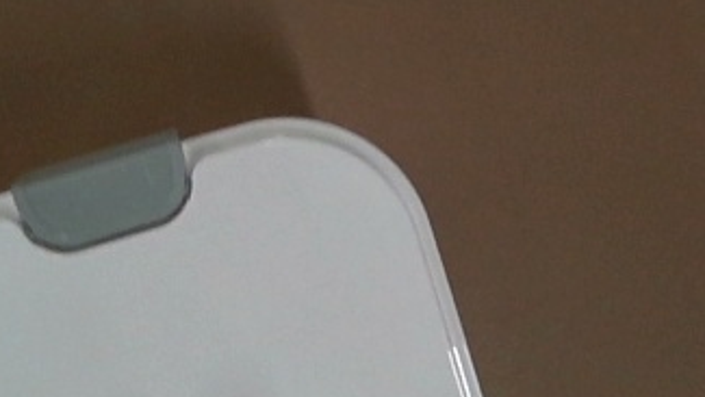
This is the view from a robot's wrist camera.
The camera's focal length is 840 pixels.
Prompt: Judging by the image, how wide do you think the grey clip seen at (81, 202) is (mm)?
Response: Roughly 32 millimetres.

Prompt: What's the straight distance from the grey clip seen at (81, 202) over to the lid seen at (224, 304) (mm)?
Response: 67 millimetres or so.

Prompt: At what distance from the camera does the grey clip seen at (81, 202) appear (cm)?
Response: 31.2 centimetres.

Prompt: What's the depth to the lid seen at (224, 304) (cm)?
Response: 32.8 centimetres, roughly.

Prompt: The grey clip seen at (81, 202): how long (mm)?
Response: Probably 62 millimetres.

